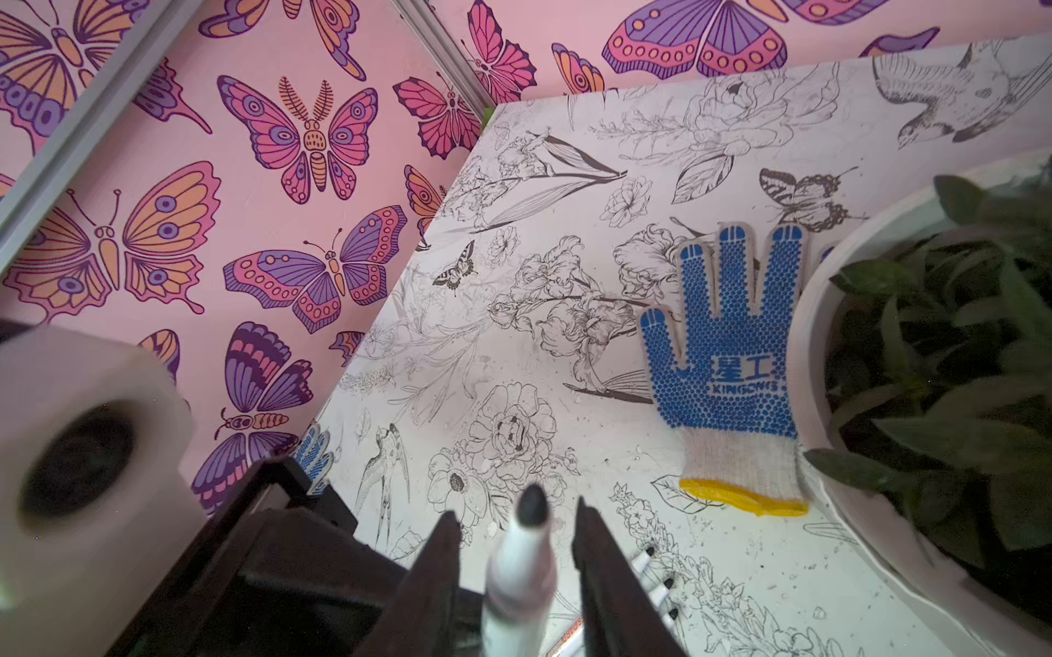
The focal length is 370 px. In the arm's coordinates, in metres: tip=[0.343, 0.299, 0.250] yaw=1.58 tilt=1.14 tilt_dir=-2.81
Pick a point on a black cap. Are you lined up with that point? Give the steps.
Black cap: pixel (531, 512)
Going straight down, the gripper lands at: (704, 556)
Gap right in the image ≈ 0.013 m (measured parallel to the ground, though from here the point appears left of the landing spot)
Gap up in the image ≈ 0.002 m
Image right, in the arm's axes = (cos(yaw), sin(yaw)) = (cos(1.58), sin(1.58)) = (-0.009, 1.000)
Image up, in the arm's axes = (-sin(yaw), cos(yaw)) = (-1.000, -0.009)
Move = gap right · image right + gap up · image up = 0.013 · (-0.009, 1.000) + 0.002 · (-1.000, -0.009) = (-0.002, 0.013) m
New position = tip + move = (0.343, 0.299) + (-0.002, 0.013) = (0.341, 0.312) m
Distance to move = √((-0.002)² + 0.013²) = 0.013 m
Lined up (within 0.02 m)? 0.013 < 0.02, so yes
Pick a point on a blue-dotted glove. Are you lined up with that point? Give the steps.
Blue-dotted glove: pixel (721, 393)
Going straight down, the gripper lands at: (704, 556)
Gap right in the image ≈ 0.041 m
Gap up in the image ≈ 0.101 m
Image right, in the arm's axes = (cos(yaw), sin(yaw)) = (cos(1.58), sin(1.58)) = (-0.009, 1.000)
Image up, in the arm's axes = (-sin(yaw), cos(yaw)) = (-1.000, -0.009)
Move = gap right · image right + gap up · image up = 0.041 · (-0.009, 1.000) + 0.101 · (-1.000, -0.009) = (-0.101, 0.040) m
New position = tip + move = (0.343, 0.299) + (-0.101, 0.040) = (0.242, 0.339) m
Distance to move = √((-0.101)² + 0.040²) = 0.109 m
Lined up (within 0.02 m)? 0.109 ≥ 0.02, so no
